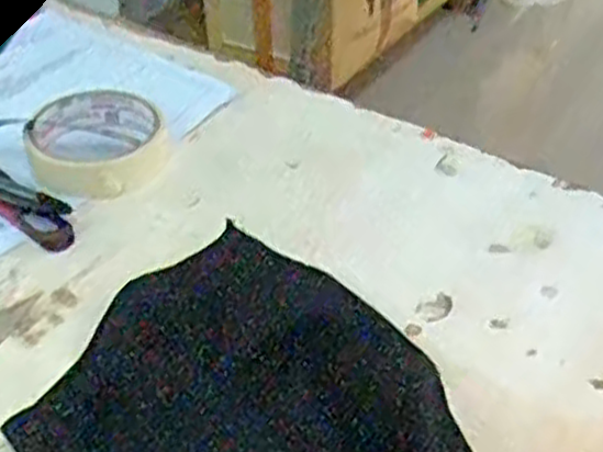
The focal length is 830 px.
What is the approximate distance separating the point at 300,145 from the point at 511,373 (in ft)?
0.72

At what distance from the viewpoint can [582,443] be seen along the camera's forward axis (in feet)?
1.26

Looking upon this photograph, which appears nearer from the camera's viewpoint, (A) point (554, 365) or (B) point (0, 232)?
(A) point (554, 365)

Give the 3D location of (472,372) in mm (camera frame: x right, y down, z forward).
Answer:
(86, 73, 411)

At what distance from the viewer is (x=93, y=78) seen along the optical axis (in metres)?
0.65

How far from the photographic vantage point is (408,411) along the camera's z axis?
37.6 cm

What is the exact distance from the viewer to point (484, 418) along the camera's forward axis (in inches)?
15.30

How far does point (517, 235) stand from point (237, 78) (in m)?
0.25

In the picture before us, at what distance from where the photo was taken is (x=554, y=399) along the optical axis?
1.323 ft

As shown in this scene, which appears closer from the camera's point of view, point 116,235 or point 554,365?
point 554,365

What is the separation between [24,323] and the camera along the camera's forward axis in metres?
0.43

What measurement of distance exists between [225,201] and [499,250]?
0.17 metres

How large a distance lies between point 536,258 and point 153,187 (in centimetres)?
23.8

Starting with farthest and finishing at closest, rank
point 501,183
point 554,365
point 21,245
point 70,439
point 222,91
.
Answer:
point 222,91 > point 501,183 > point 21,245 > point 554,365 > point 70,439

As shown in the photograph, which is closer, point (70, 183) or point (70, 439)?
point (70, 439)

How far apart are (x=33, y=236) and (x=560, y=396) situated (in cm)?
30.4

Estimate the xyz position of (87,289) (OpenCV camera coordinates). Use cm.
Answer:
(-11.8, 3.5, 45.8)

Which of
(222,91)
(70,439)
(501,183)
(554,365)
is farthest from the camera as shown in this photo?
(222,91)

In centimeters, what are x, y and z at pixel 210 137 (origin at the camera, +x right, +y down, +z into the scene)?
(-6.2, -6.0, 56.3)

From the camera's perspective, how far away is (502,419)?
0.39 m

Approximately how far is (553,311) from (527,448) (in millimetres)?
90

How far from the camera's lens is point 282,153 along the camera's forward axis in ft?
1.81

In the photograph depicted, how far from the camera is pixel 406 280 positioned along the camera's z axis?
0.46m
